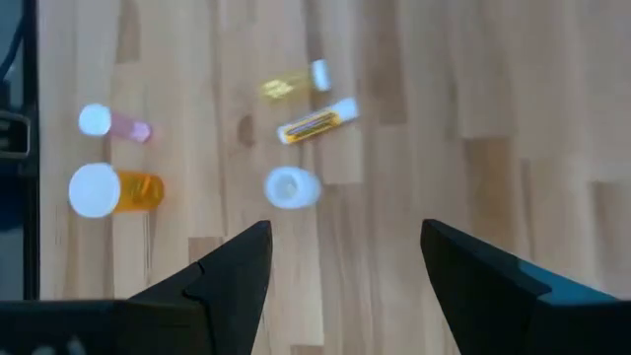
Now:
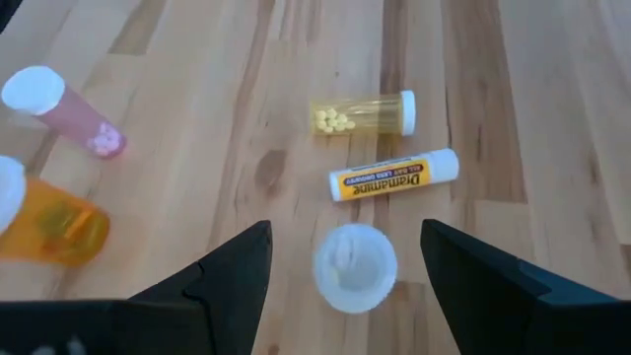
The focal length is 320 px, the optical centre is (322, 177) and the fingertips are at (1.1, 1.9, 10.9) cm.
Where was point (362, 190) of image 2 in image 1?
[300, 135]
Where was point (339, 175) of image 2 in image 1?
[284, 129]
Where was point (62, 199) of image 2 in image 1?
[134, 177]
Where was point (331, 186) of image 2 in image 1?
[280, 137]
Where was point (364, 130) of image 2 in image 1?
[299, 89]
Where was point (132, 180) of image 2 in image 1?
[165, 153]
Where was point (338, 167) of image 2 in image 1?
[285, 120]
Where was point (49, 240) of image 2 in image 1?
[135, 197]
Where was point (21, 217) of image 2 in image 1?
[121, 194]
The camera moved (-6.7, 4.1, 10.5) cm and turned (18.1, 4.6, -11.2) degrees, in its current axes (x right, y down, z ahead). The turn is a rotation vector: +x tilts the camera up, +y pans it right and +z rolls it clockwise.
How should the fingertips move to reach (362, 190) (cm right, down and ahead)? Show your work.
In image 1: (300, 135)
Lens distortion: small
Without the rotation = (300, 135) rotated by (-18.1, -4.6, 11.2) degrees = (272, 230)
Shift in x = 272 - 362 = -90 px
Pixels from centre = 272 - 322 = -50 px
Depth = (focal length * move right - pixels from centre * move ahead) / shift = (320 * (-6.7) - (-50) * 10.5) / (-90) = (-2144 - (-525)) / (-90) = -1619 / (-90) = 18.0 cm
Right of the camera = (x - centre x) * depth / focal length = (362 - 322) * 18.0 / 320 = 2.2 cm
Down from the camera = (y - centre y) * depth / focal length = (190 - 177) * 18.0 / 320 = 0.7 cm
Offset = (right, down, depth) - fingertips = (2.2, 0.7, 18.0) - (1.1, 1.9, 10.9) = (1.1, -1.2, 7.1) cm
Between the fingers? no
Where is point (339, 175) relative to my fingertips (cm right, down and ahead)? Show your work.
In image 1: (284, 129)
Lens distortion: small
Without the rotation = (284, 129) rotated by (-18.1, -4.6, 11.2) degrees = (258, 221)
Shift in x = 258 - 339 = -81 px
Pixels from centre = 258 - 322 = -64 px
Depth = (focal length * move right - pixels from centre * move ahead) / shift = (320 * (-6.7) - (-64) * 10.5) / (-81) = (-2144 - (-672)) / (-81) = -1472 / (-81) = 18.2 cm
Right of the camera = (x - centre x) * depth / focal length = (339 - 322) * 18.2 / 320 = 1.0 cm
Down from the camera = (y - centre y) * depth / focal length = (175 - 177) * 18.2 / 320 = -0.1 cm
Offset = (right, down, depth) - fingertips = (1.0, -0.1, 18.2) - (1.1, 1.9, 10.9) = (-0.1, -2.0, 7.3) cm
Between the fingers? no
